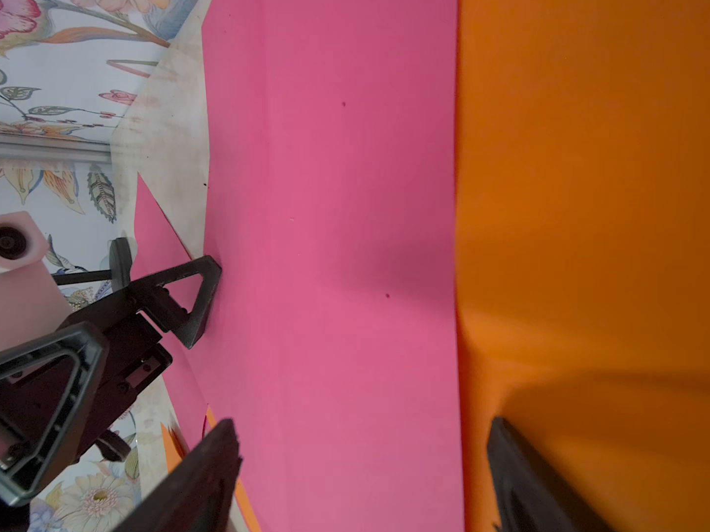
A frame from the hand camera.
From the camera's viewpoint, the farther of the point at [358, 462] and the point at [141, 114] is the point at [141, 114].
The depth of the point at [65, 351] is 14.9 cm.
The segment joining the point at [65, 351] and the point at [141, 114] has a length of 34.9 cm.
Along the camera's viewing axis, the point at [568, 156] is 7.3 cm out.
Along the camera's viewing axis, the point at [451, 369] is 10.3 cm out.
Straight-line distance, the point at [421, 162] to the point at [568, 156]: 4.0 cm.
